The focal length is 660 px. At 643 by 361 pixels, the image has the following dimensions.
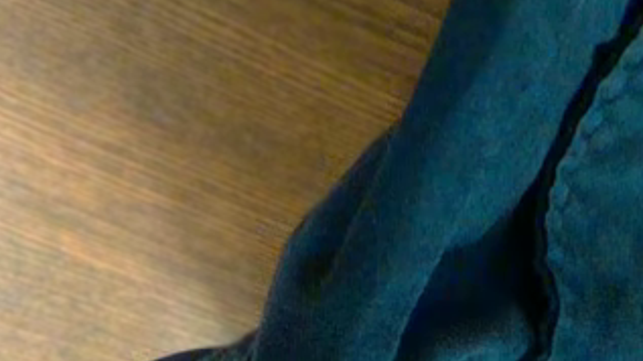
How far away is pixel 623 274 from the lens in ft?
0.750

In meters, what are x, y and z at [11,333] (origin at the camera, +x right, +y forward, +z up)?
(-0.110, 0.222, -0.054)

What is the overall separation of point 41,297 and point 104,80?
80 millimetres

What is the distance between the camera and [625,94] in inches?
8.53

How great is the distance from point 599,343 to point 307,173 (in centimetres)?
11.2

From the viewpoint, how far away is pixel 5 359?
224 millimetres

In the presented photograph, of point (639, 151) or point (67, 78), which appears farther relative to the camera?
point (639, 151)

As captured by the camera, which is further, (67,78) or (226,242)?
(226,242)

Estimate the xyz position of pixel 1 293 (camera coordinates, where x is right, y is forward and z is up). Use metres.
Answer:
(-0.111, 0.218, -0.039)

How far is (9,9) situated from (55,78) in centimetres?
2.4

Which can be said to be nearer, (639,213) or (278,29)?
(278,29)

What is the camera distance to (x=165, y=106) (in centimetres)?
20.9

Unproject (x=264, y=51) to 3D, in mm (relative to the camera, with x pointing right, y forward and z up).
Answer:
(-18, 209, 41)

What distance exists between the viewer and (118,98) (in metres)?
0.206

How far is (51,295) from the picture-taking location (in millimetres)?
221

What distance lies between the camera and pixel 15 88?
200mm

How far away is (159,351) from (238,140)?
83 mm

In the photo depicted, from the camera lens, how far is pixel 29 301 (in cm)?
22.0

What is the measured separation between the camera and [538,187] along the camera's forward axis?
21.7 centimetres

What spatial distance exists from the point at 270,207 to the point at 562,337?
0.340 ft

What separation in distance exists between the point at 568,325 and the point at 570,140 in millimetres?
59
